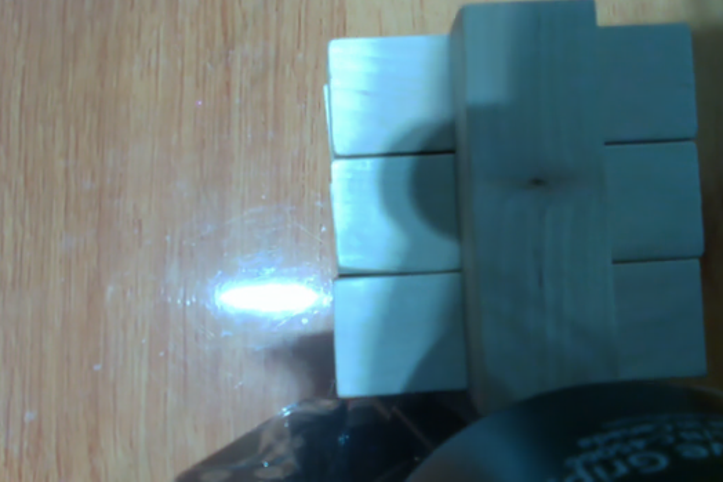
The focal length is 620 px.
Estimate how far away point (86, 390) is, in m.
0.242
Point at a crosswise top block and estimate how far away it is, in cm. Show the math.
Location: (525, 44)
Edges: (459, 209), (605, 201)
Size in pixels = √((605 - 459)² + (209 - 201)²) = 146 px
Physical size ≈ 2.7 cm
Distance = focal length × physical size / size in pixels = 620 × 2.7 / 146 = 11.5 cm
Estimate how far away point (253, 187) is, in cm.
24.4
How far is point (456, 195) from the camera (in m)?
0.132
